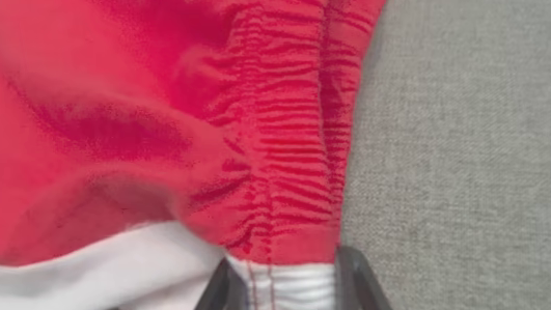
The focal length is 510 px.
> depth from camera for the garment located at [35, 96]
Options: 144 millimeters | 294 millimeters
144 millimeters
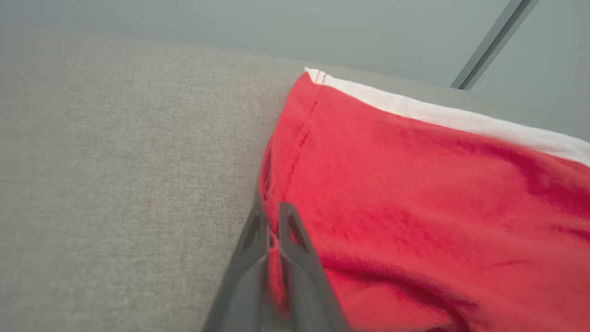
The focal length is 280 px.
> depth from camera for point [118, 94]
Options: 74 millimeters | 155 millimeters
155 millimeters
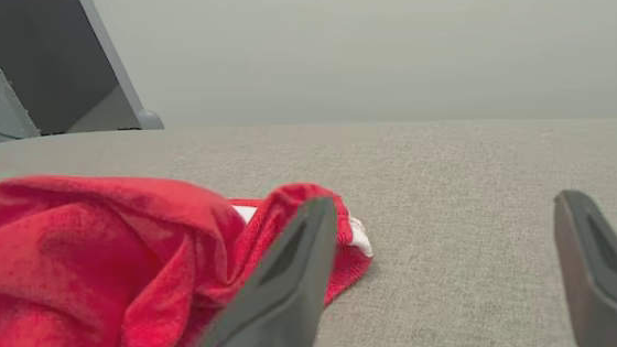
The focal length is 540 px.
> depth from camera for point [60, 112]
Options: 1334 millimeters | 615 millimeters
1334 millimeters
